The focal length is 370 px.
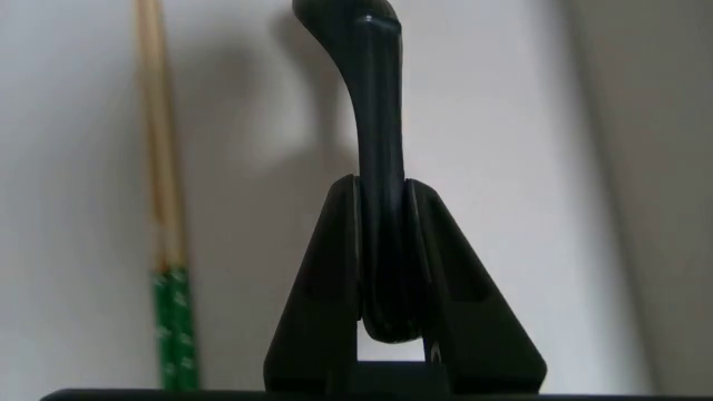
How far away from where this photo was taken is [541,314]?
0.208 meters

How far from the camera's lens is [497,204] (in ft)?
0.698

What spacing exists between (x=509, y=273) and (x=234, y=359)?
0.156m

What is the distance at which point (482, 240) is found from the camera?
210mm

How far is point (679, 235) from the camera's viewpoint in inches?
6.79

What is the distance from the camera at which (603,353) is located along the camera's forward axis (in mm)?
205

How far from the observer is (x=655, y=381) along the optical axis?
7.57 inches

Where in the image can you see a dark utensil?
[374,90]

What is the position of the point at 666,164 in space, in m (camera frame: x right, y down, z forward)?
(0.150, -0.018, 0.174)

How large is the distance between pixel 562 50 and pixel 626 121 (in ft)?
0.198

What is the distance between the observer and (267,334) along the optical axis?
18.5 centimetres

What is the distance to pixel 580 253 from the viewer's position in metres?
0.214

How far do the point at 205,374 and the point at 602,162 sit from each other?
24.3 centimetres

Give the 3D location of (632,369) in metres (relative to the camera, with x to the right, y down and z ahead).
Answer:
(0.152, 0.092, 0.199)
